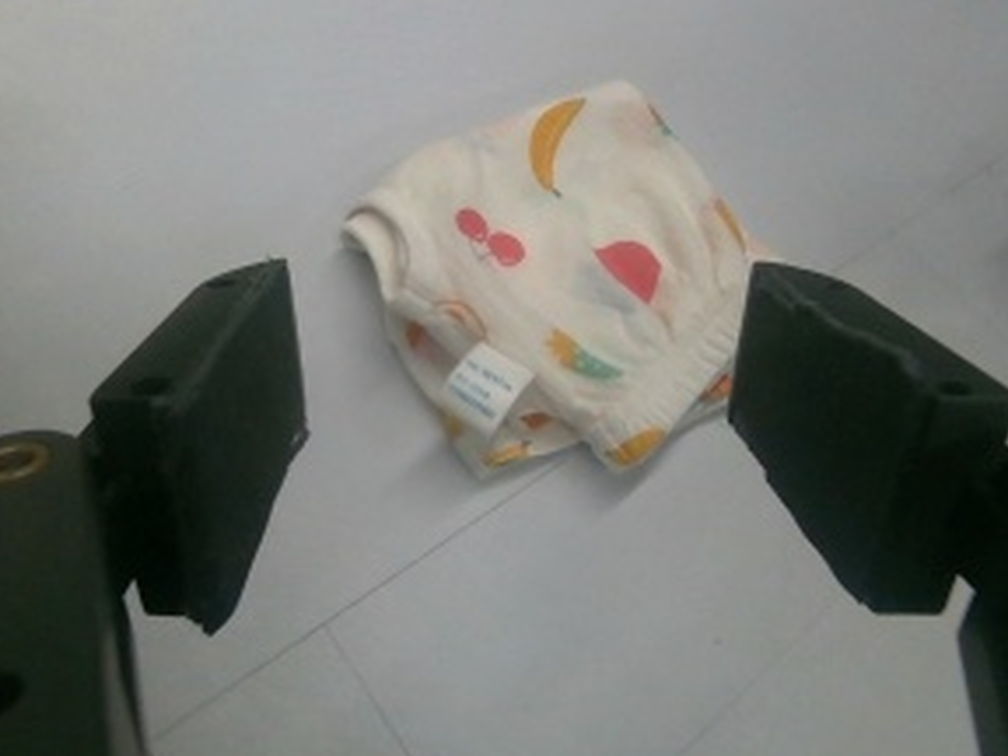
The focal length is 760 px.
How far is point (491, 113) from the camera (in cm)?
33.7
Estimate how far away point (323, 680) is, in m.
0.216
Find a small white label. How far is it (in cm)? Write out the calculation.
Location: (488, 379)
Opposite edges: (463, 417), (503, 359)
Span in pixels = √((503 − 463)² + (417 − 359)²) = 70 px
Real span ≈ 2.2 cm
Distance from the camera = focal length × real span / span in pixels = 760 × 2.2 / 70 = 23.9 cm
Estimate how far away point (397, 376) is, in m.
0.265
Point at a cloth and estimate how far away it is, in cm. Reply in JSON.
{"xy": [551, 236], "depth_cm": 29.8}
